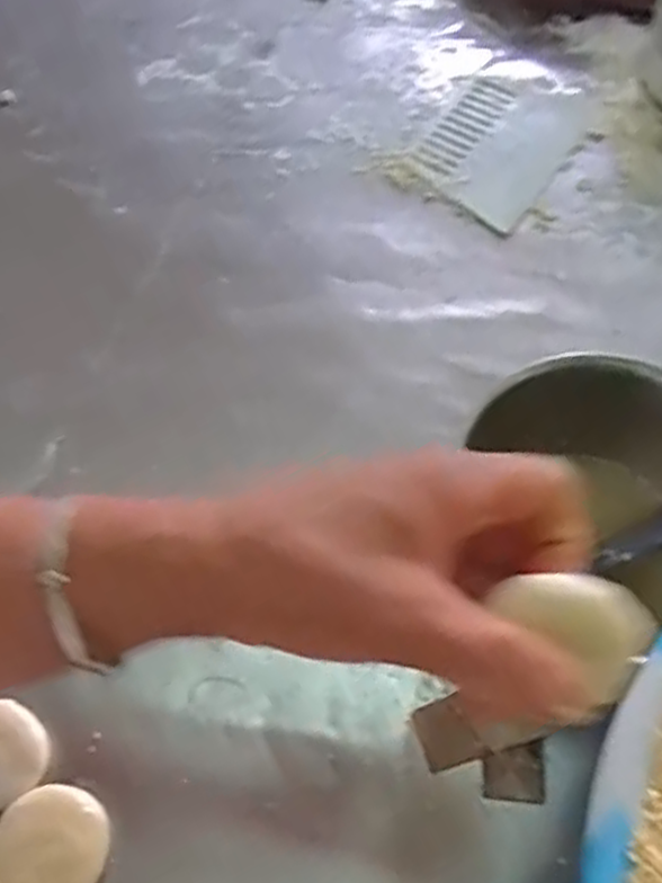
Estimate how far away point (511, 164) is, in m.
0.683
